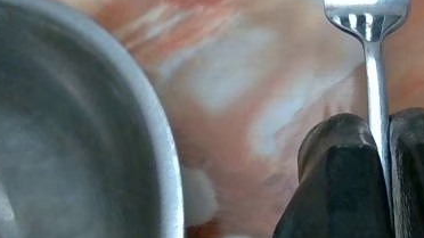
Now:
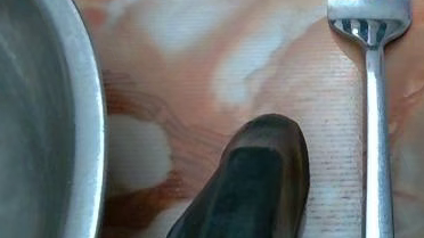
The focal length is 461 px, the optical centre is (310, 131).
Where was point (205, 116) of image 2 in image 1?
[242, 165]
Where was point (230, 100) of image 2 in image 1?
[263, 152]
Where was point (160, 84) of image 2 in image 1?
[204, 138]
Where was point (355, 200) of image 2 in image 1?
hidden
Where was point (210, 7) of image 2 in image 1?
[243, 71]
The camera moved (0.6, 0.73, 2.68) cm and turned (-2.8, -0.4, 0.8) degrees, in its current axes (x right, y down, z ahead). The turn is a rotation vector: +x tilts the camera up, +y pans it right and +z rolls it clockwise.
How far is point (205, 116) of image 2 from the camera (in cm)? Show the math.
In image 1: (242, 165)
Lens distortion: small
With the camera's turn undone = (242, 165) rotated by (2.8, 0.4, -0.8) degrees = (246, 143)
Disparity in x = 246 - 205 = 41 px
Pixels from centre = 246 - 310 = -64 px
Depth = (focal length * move right - pixels from centre * move ahead) / disparity = (461 * 0.6 - (-64) * 2.68) / 41 = (276.6 - (-171.52)) / 41 = 448.12 / 41 = 10.9 cm
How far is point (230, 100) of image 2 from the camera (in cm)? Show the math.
In image 1: (263, 152)
Lens distortion: small
With the camera's turn undone = (263, 152) rotated by (2.8, 0.4, -0.8) degrees = (266, 130)
Disparity in x = 266 - 230 = 36 px
Pixels from centre = 266 - 310 = -44 px
Depth = (focal length * move right - pixels from centre * move ahead) / disparity = (461 * 0.6 - (-44) * 2.68) / 36 = (276.6 - (-117.92)) / 36 = 394.52 / 36 = 11.0 cm
